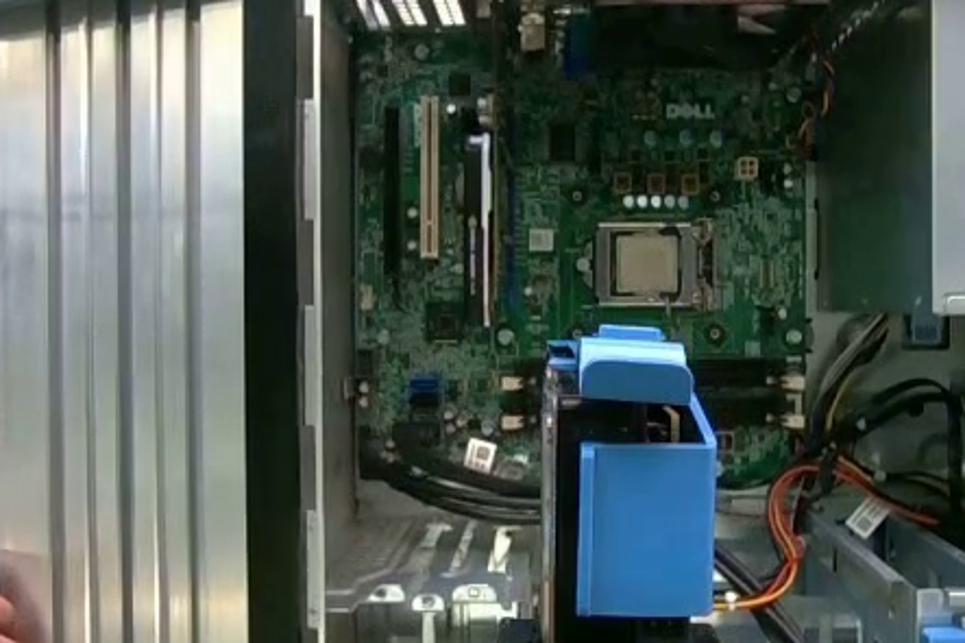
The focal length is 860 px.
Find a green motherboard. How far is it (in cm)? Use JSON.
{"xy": [541, 201], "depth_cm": 46.8}
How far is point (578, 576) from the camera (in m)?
0.122
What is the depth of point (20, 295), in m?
0.484
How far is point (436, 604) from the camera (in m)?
0.330
